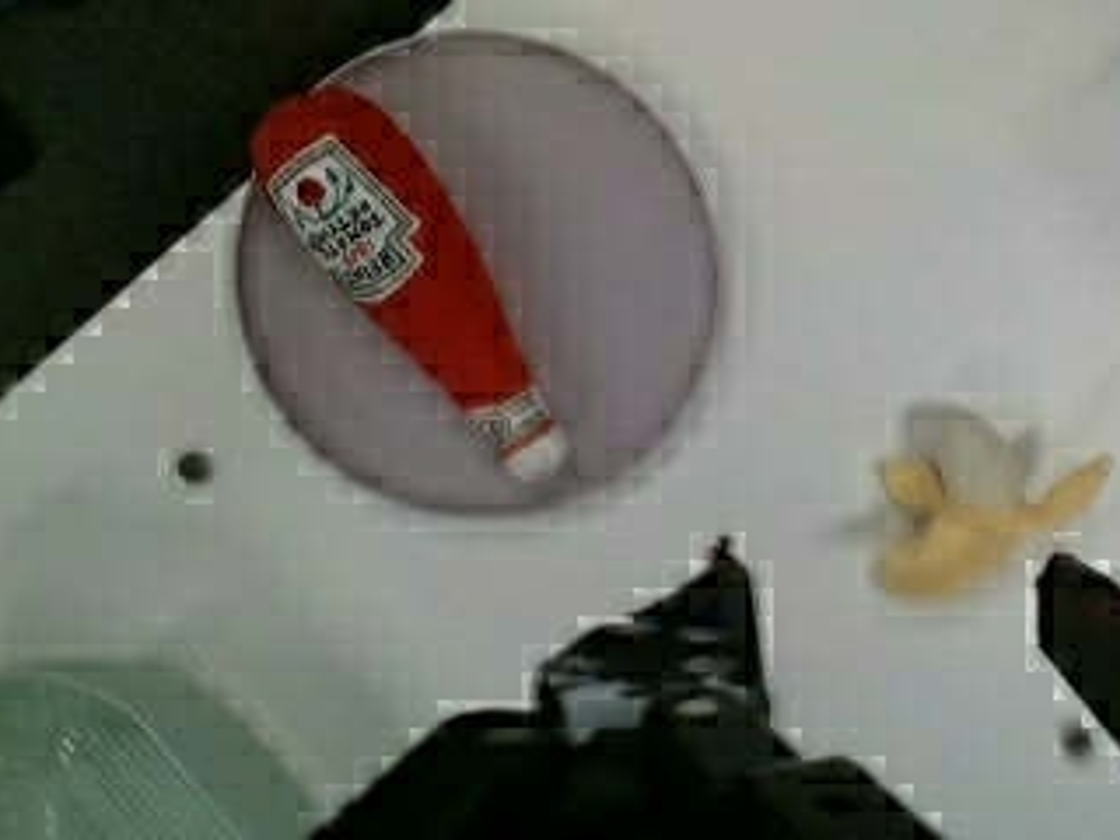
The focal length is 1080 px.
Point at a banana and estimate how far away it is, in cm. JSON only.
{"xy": [971, 512], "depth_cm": 52.9}
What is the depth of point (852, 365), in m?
0.530
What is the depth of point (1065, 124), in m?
0.535
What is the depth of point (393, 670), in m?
0.534
